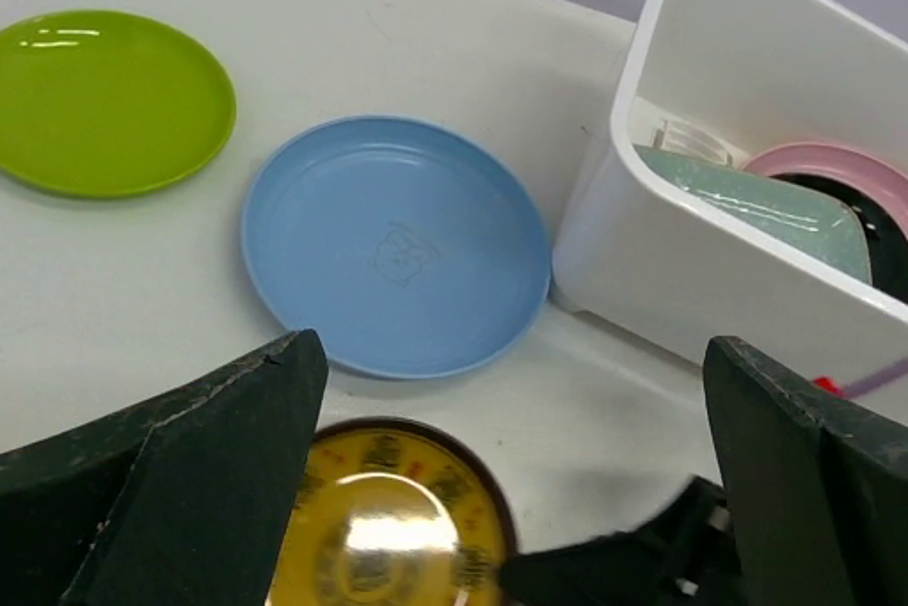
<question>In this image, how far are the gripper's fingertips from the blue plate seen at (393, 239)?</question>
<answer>It measures 33.6 centimetres.</answer>
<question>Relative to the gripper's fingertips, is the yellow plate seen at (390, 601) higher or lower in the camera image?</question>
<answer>The yellow plate seen at (390, 601) is lower in the camera image.</answer>
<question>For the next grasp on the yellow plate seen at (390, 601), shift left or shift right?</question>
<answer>From what I can see, left.</answer>
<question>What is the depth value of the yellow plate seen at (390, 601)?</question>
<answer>35.0 centimetres or so.</answer>
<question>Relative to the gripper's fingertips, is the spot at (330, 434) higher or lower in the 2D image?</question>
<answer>The spot at (330, 434) is lower in the 2D image.</answer>
